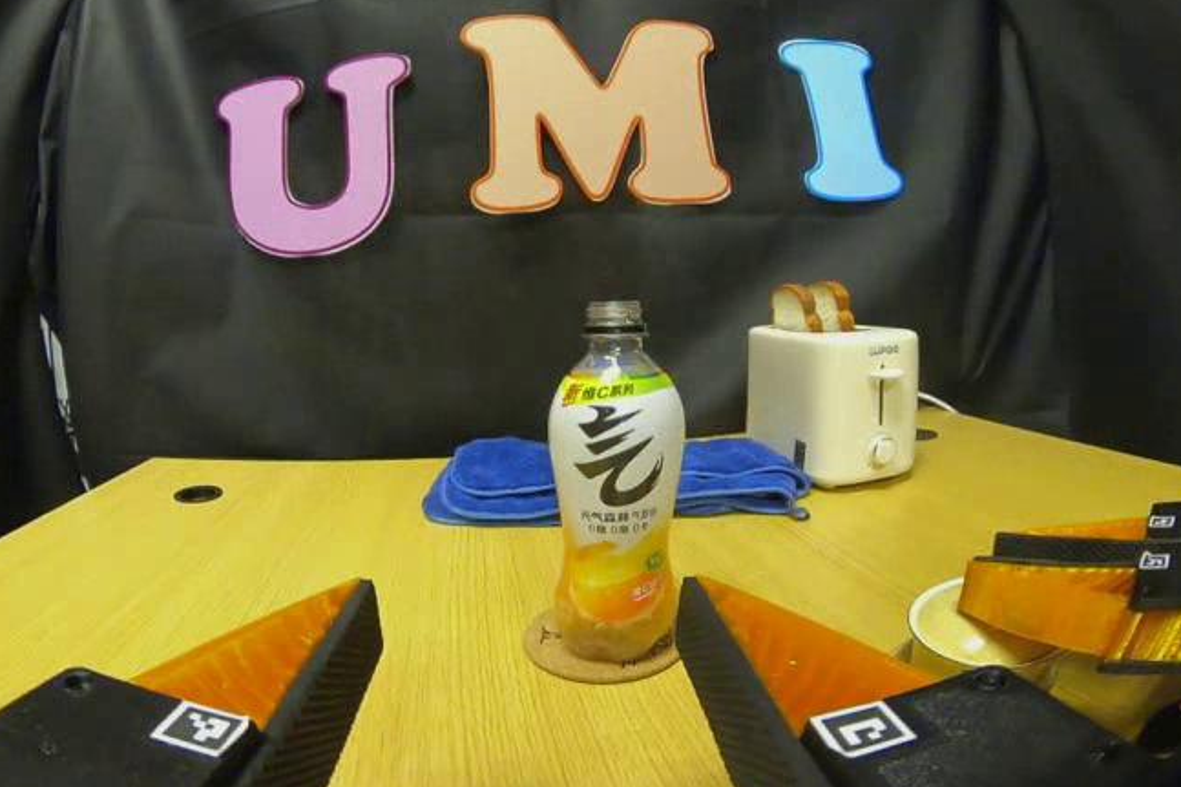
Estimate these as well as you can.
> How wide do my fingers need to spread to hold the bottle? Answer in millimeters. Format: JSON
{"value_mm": 54}
